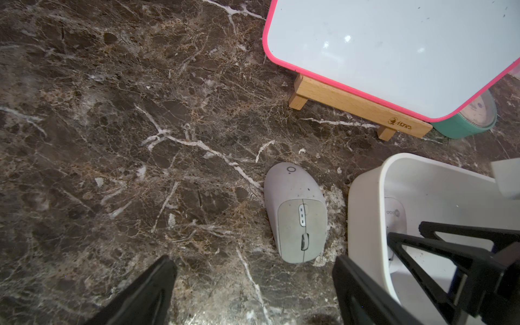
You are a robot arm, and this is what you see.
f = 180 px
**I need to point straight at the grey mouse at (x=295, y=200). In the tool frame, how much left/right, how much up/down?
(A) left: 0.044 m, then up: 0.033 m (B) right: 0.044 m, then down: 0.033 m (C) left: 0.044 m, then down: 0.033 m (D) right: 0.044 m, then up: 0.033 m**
B

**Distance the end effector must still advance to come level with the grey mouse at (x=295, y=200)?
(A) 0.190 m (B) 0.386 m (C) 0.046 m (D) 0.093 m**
D

